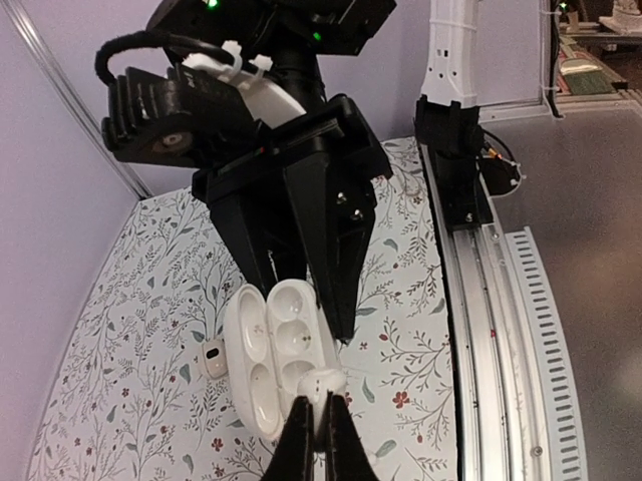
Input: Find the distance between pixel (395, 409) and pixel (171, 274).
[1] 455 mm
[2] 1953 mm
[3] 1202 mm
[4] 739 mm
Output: 1
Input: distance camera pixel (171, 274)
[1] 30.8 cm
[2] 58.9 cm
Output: 2
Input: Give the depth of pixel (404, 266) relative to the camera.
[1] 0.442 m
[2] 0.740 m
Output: 1
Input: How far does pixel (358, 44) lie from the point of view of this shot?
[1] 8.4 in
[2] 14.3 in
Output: 1
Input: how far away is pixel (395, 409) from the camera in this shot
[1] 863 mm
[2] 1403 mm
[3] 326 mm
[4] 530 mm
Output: 3
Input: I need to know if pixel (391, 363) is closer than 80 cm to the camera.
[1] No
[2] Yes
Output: 2
